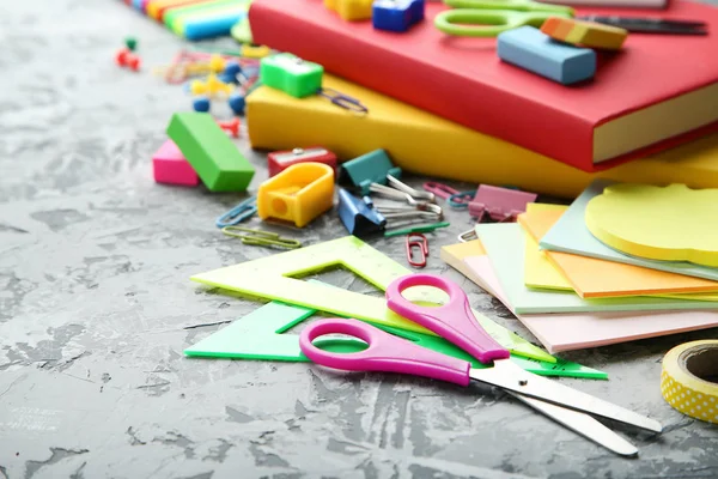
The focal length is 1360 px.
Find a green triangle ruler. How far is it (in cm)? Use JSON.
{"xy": [285, 346], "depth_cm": 44.4}
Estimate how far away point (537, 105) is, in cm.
51.0
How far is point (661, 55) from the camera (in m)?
0.538
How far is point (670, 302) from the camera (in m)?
0.451
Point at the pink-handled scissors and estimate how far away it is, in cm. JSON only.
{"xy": [461, 371], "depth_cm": 42.3}
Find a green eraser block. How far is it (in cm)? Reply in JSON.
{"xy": [211, 152], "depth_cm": 54.3}
